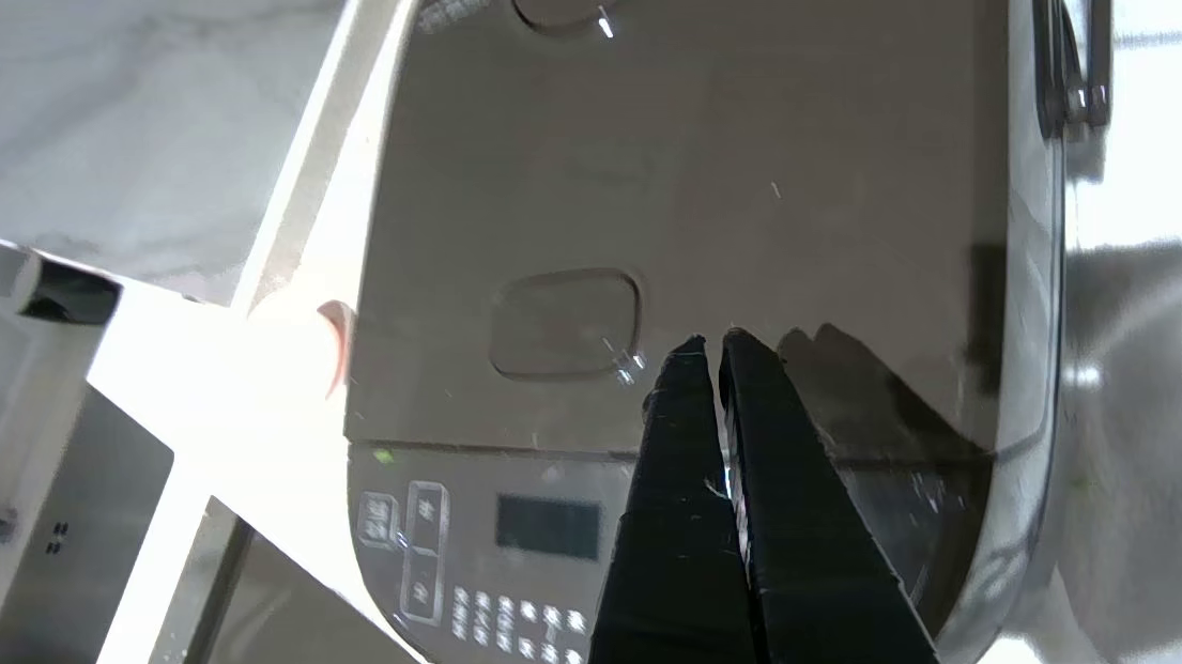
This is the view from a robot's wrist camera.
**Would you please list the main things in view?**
Gripper fingers, a shiny appliance, its control panel, metallic surfaces

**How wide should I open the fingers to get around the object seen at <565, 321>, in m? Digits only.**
0.034

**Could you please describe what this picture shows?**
A black two-fingered gripper is held over a shiny dark appliance with a rounded control panel, with metallic and white surfaces around it.

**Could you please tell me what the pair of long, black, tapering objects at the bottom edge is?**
The gripper's fingers

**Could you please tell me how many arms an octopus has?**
An octopus has eight arms.

